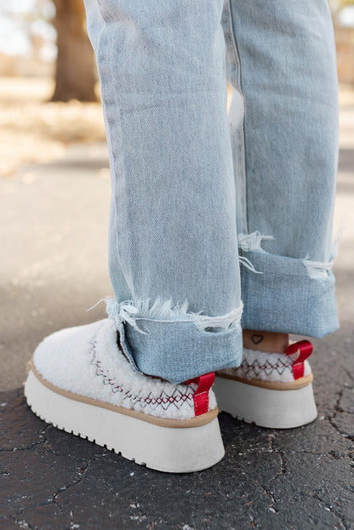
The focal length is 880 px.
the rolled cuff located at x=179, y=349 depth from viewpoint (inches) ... 36
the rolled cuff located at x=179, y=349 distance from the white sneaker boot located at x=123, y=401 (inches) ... 4
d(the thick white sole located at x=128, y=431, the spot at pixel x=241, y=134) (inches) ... 14
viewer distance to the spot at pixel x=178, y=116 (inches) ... 35
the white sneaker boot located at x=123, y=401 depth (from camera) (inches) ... 39
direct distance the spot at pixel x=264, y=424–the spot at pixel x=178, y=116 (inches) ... 16
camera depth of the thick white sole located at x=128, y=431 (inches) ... 39
